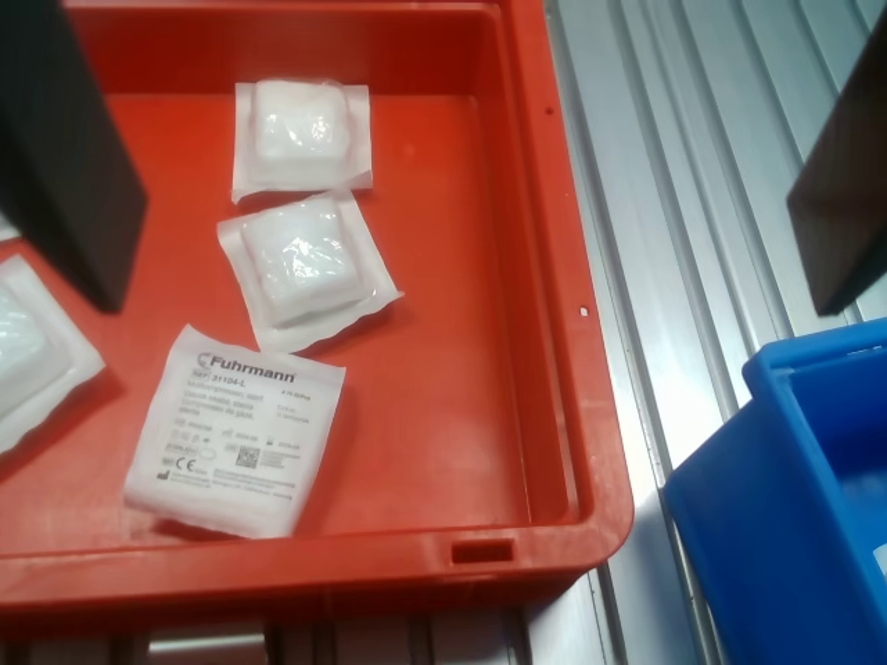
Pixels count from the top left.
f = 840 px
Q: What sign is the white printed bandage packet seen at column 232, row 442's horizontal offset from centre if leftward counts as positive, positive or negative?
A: positive
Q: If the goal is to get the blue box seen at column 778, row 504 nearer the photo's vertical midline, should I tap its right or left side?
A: right
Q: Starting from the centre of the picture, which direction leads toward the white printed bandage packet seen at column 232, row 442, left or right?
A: left
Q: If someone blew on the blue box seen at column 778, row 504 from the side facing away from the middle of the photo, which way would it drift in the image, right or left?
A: left
